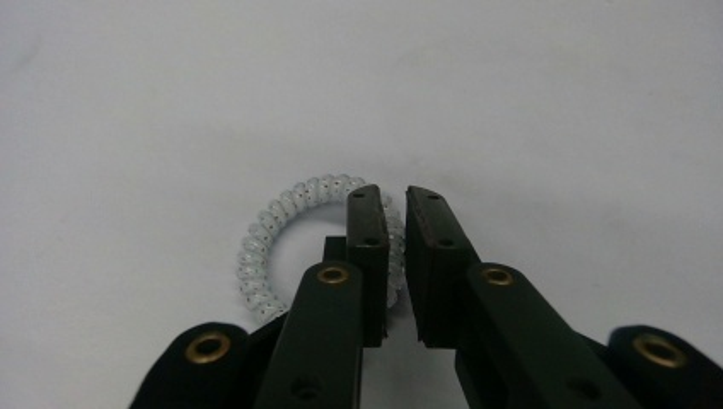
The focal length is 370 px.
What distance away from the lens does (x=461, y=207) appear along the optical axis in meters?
0.128

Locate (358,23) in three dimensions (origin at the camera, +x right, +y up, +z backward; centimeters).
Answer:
(-0.1, 8.5, -17.4)

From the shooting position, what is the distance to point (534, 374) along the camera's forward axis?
0.159ft

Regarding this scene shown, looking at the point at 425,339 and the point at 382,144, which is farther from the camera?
the point at 382,144

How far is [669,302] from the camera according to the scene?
0.114m

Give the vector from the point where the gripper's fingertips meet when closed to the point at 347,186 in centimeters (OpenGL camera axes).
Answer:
(-1.3, 1.2, -1.1)

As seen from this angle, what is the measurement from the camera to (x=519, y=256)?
0.393 feet

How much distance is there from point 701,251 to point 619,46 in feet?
0.329

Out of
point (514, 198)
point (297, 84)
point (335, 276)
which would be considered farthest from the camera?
point (297, 84)

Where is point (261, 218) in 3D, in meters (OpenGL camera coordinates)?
(-0.033, -0.005, -0.122)

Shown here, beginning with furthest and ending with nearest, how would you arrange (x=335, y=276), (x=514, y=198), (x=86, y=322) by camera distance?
(x=514, y=198) → (x=86, y=322) → (x=335, y=276)

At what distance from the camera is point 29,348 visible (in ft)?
0.341

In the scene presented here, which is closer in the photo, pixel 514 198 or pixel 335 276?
pixel 335 276

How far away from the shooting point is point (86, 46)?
0.536 feet

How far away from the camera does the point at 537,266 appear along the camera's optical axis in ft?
0.388

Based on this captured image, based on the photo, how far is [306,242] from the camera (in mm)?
121

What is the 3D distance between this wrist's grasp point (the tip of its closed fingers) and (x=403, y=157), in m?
0.035

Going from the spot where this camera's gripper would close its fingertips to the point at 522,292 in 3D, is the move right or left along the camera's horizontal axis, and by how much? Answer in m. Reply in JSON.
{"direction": "right", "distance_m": 0.020}

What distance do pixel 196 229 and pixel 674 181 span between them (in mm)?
170

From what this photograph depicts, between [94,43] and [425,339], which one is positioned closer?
[425,339]

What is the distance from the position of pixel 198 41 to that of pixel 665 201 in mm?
199

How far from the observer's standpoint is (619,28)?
0.576 feet

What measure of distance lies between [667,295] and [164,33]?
22.0cm

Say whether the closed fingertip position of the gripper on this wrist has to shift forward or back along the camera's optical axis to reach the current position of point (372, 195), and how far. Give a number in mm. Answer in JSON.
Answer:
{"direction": "back", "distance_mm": 17}

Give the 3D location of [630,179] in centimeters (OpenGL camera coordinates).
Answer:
(9.9, 0.9, -13.5)

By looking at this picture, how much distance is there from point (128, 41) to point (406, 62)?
0.125 metres

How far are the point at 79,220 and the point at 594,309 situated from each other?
16.8 centimetres
